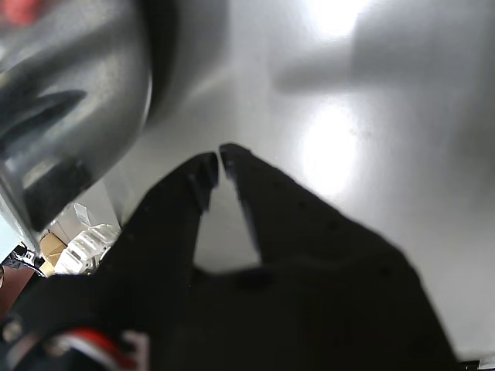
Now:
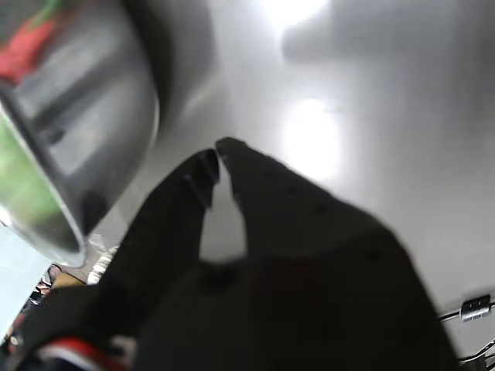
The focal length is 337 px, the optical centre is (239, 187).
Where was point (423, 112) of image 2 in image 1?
[466, 160]
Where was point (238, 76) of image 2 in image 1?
[251, 69]
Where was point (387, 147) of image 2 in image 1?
[413, 190]
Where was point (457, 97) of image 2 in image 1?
out of view
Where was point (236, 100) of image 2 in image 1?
[244, 98]
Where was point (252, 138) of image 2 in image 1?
[258, 146]
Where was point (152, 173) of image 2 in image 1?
[143, 159]
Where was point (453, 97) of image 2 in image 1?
out of view
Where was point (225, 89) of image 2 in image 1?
[233, 82]
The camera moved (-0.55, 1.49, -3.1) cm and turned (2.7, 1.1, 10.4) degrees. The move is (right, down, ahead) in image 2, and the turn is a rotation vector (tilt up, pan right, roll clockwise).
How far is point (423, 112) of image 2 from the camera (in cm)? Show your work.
In image 1: (466, 160)
Lens distortion: too large to triangulate
Estimated depth ≈ 13.4 cm
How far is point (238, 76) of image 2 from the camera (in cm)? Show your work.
In image 1: (251, 69)
Lens distortion: too large to triangulate
Estimated depth ≈ 16.6 cm
